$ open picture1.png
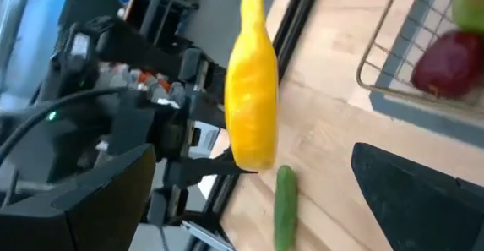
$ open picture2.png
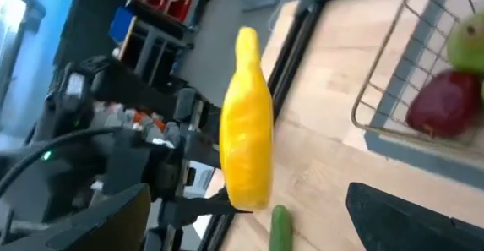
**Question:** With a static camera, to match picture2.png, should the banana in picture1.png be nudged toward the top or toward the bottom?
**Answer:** toward the bottom

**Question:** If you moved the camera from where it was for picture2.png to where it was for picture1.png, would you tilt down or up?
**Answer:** down

